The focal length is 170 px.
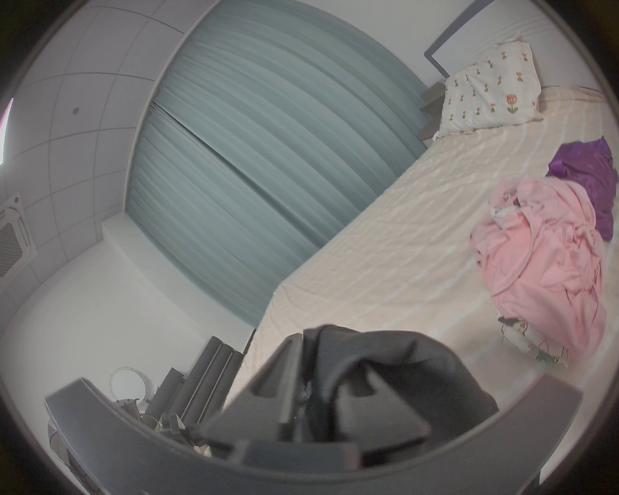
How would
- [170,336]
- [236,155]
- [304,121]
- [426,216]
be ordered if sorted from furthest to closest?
1. [170,336]
2. [236,155]
3. [304,121]
4. [426,216]

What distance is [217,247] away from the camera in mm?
1752

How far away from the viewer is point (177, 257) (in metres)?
1.948

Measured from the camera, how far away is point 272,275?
1.807 meters

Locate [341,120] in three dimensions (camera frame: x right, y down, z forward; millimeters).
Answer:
(242, -946, 1048)

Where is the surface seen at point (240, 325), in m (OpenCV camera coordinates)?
(-1.007, 1.135, 2.222)

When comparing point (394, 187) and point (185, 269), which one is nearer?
point (394, 187)

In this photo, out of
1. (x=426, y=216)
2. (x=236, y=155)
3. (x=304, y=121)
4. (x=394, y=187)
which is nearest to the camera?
(x=426, y=216)

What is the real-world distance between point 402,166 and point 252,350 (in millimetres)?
1643

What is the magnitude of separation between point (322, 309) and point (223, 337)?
204.3 centimetres

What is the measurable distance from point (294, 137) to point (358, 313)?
4.217ft

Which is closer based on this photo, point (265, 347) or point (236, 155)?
point (265, 347)

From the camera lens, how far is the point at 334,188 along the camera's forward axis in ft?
4.237

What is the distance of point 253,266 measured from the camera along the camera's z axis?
1.788 m

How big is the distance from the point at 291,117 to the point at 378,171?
0.796m

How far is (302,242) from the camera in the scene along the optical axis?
5.069ft

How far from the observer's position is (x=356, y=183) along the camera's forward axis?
4.077 ft

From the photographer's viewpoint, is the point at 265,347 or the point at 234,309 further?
the point at 234,309

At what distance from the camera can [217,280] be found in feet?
6.539

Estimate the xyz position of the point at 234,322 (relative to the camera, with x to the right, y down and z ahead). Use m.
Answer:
(-1.081, 1.081, 2.189)

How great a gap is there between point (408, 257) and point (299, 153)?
45.08 inches

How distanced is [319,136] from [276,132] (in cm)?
34.4

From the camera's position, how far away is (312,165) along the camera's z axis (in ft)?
4.049
